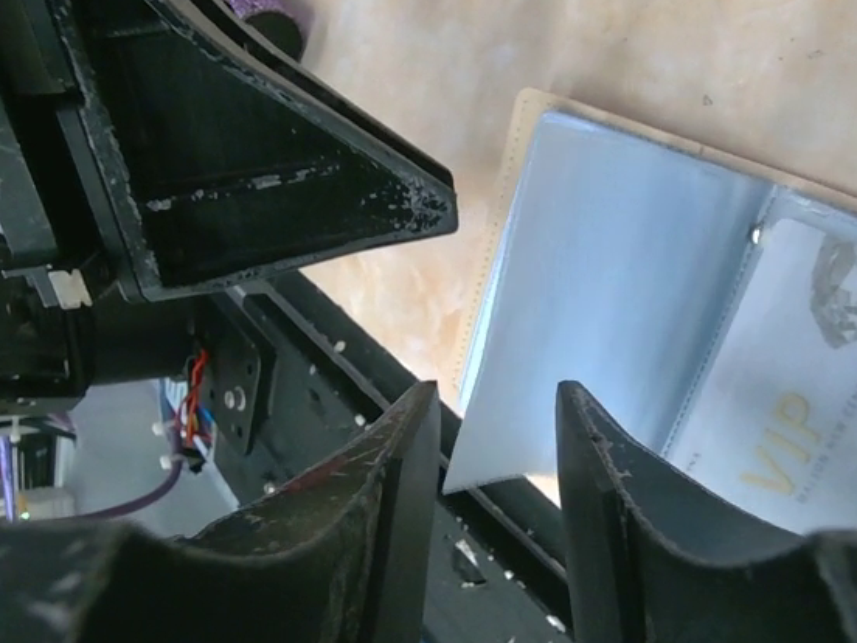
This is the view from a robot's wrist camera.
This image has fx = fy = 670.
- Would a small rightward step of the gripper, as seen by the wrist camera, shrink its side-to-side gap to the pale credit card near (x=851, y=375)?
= yes
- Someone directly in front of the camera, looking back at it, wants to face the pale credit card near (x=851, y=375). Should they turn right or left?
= left
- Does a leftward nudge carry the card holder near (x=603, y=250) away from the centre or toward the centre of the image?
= toward the centre
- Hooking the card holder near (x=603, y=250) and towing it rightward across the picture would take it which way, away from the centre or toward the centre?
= away from the centre
